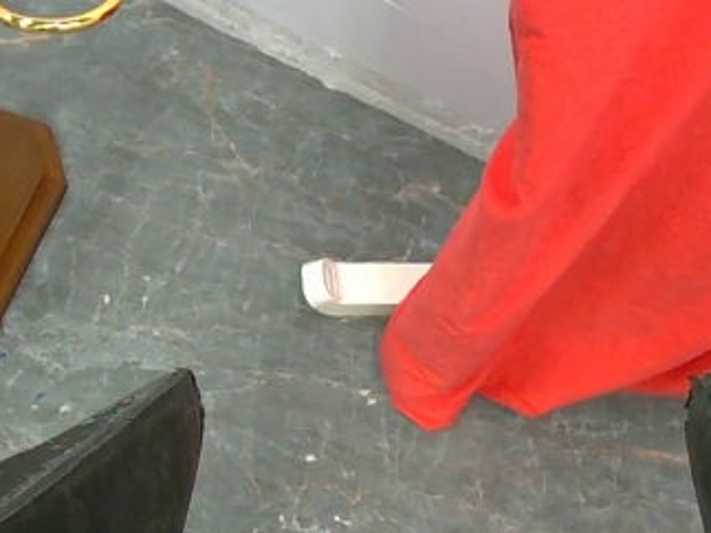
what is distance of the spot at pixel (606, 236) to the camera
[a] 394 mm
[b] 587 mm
a
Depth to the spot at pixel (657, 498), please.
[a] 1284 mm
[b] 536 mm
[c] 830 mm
b
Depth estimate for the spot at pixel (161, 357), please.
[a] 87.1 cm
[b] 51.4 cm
b
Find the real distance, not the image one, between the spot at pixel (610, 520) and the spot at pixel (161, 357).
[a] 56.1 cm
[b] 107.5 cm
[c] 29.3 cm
c
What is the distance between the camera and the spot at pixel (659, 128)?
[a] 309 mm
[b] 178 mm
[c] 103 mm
a
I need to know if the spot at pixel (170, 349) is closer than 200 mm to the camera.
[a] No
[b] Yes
a
